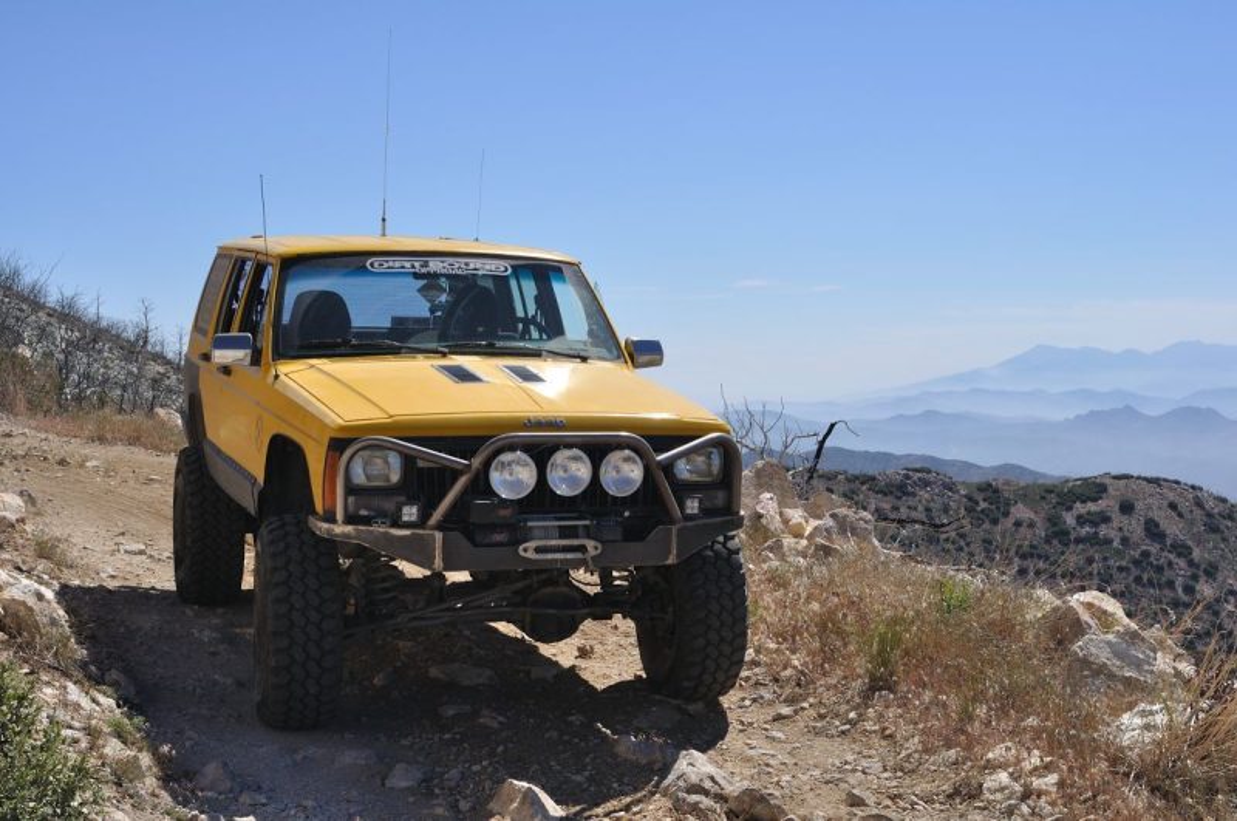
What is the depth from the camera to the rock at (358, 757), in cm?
545.7
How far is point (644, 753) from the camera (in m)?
5.609
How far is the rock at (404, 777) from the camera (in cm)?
531.6
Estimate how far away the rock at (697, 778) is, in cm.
515.6
